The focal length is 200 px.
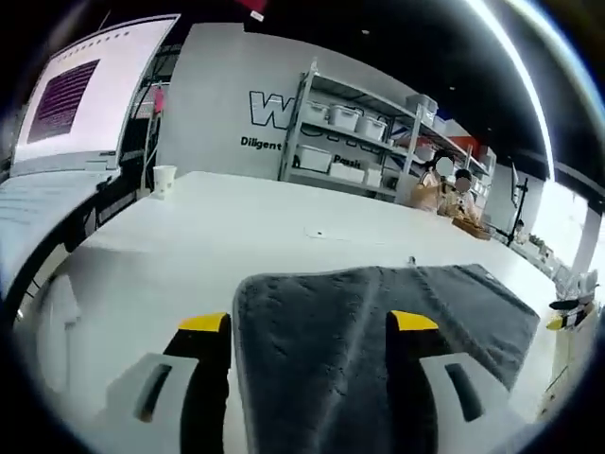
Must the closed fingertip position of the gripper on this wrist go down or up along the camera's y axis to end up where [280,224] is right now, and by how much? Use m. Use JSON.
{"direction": "up", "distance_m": 0.054}

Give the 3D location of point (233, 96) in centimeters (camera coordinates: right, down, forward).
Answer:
(-91.7, -164.4, 201.5)

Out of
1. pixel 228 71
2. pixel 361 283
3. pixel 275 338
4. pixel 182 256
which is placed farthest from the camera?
pixel 228 71

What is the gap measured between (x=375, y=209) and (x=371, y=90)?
261.6cm

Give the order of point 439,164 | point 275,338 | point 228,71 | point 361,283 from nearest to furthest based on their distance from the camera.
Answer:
point 275,338
point 361,283
point 439,164
point 228,71

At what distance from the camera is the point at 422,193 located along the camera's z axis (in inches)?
55.47

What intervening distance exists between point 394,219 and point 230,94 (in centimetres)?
243.7

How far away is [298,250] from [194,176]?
649mm

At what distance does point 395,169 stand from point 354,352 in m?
3.309

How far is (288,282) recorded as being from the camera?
25.7 centimetres

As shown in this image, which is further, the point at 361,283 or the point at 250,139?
the point at 250,139

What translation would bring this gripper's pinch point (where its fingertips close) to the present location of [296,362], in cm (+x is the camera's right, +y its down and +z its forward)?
(-0.7, 7.1, 2.4)

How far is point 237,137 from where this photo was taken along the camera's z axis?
89.42 inches

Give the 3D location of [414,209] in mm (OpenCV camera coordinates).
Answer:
(707, -110, 1173)

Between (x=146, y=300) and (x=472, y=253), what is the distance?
974 millimetres

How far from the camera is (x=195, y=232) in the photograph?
0.329 m

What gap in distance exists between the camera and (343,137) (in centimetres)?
261.8

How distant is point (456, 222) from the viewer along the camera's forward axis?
1.147m

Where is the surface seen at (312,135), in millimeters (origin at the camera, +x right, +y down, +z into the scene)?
(79, -1225, 2516)

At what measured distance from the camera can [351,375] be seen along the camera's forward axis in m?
0.143

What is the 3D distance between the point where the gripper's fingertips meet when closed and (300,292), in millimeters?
122

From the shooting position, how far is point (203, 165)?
2238mm

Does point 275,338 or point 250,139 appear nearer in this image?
point 275,338

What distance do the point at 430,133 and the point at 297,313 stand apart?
341.7 cm

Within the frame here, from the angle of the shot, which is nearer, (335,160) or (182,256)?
(182,256)

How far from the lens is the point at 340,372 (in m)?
0.145

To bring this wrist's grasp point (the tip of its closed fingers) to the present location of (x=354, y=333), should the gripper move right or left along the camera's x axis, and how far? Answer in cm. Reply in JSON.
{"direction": "right", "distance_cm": 5.5}
